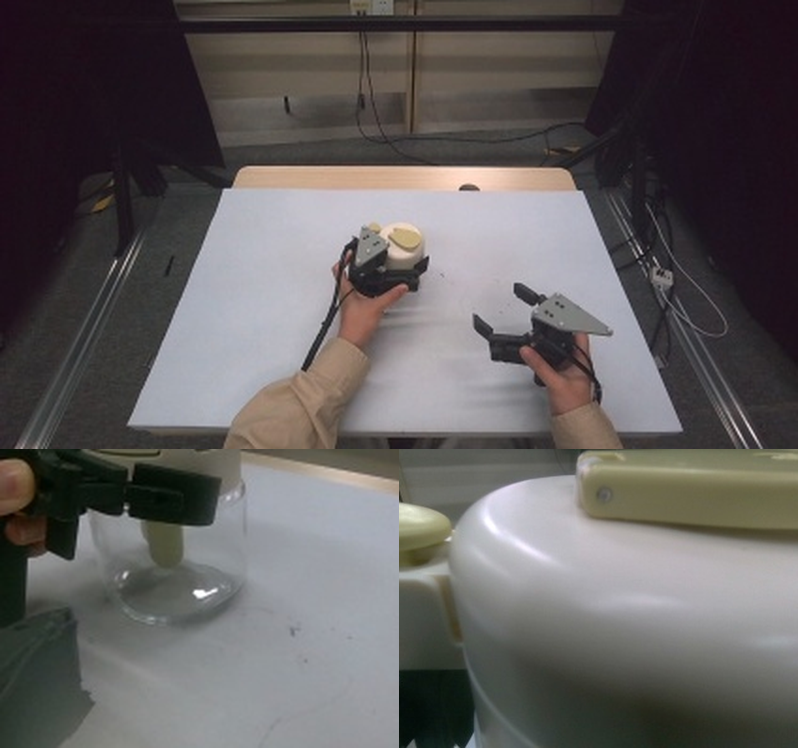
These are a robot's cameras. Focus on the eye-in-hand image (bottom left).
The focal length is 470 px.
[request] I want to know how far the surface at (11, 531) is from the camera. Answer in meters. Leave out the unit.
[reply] 0.224
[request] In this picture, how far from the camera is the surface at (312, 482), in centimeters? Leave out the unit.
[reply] 43.6
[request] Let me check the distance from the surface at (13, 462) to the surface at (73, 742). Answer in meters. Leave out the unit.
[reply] 0.112
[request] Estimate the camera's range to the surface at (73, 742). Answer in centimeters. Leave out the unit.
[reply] 19.5
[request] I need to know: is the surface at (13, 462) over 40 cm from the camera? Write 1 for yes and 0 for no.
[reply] 0
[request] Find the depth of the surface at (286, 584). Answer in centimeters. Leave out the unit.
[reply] 28.4
